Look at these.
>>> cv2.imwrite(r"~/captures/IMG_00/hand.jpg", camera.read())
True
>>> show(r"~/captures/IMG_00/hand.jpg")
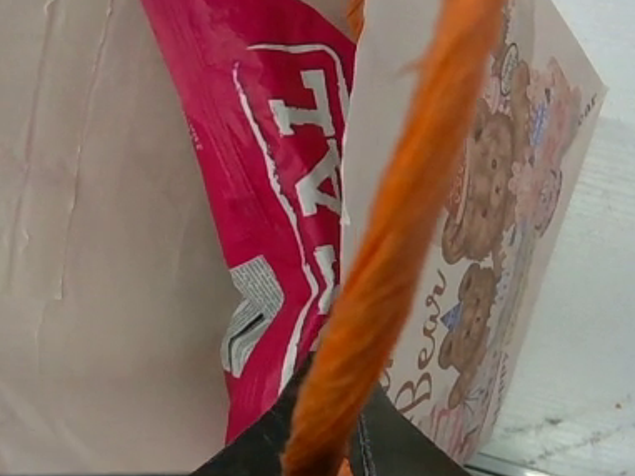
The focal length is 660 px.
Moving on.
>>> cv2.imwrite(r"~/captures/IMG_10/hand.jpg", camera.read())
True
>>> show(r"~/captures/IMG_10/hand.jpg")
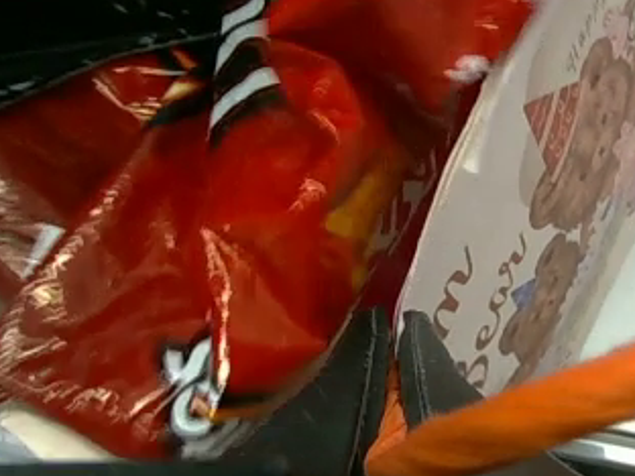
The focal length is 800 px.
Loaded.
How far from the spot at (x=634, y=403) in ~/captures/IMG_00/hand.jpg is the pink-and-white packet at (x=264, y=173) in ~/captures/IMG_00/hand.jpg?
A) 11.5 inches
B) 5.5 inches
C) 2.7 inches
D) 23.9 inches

A

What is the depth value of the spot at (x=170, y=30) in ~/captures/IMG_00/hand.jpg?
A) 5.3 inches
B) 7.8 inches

B

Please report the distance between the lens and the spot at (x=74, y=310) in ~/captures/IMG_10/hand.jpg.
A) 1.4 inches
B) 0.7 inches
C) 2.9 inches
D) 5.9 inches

D

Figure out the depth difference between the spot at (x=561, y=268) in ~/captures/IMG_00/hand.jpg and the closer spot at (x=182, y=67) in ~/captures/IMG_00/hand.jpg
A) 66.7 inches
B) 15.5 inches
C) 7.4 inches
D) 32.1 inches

C

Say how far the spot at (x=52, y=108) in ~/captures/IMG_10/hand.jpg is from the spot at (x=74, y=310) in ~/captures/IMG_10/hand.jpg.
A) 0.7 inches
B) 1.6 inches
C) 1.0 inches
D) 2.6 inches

B

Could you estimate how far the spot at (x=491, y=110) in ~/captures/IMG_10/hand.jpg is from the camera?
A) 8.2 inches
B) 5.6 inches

B

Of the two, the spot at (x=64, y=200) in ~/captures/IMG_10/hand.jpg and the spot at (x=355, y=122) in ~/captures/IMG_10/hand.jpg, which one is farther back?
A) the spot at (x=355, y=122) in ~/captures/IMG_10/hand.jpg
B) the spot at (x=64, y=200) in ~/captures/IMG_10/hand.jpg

B

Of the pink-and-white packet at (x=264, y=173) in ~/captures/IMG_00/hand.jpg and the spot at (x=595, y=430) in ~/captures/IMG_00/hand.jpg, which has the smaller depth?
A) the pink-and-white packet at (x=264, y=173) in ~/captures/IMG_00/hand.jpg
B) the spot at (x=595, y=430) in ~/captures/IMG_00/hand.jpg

A

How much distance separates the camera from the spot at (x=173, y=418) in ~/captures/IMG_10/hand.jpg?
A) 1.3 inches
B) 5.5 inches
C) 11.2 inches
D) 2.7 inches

B

